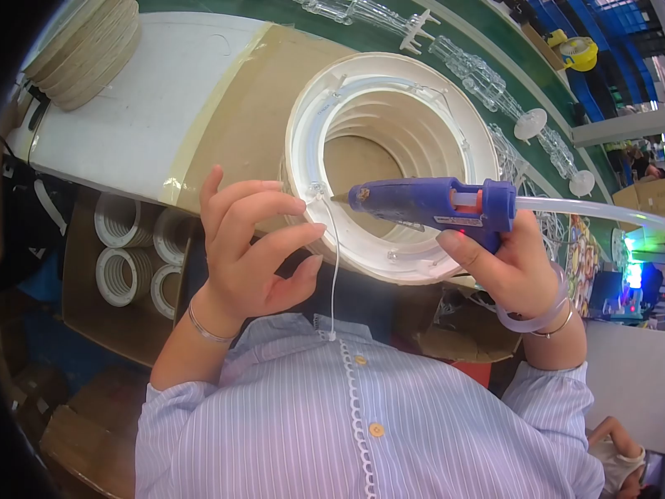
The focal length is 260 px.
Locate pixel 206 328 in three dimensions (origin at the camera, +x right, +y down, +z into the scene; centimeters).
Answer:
(-11.5, 6.9, 20.2)

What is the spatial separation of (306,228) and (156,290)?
995 mm

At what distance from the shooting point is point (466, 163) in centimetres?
24.0

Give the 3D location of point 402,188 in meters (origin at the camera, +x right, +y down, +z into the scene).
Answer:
(0.039, -0.035, 0.141)

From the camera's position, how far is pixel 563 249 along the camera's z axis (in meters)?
0.531

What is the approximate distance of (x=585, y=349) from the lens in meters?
0.174

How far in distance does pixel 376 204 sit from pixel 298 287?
0.075 metres

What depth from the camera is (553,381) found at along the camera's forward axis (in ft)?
0.571

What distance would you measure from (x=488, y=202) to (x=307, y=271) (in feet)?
0.385

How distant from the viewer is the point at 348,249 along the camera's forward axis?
8.43 inches

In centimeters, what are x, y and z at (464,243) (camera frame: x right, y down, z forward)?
(8.0, -0.4, 14.0)

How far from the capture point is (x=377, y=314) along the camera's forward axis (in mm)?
580

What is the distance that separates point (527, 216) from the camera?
0.126 m

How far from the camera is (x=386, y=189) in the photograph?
148mm

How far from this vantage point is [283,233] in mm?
148
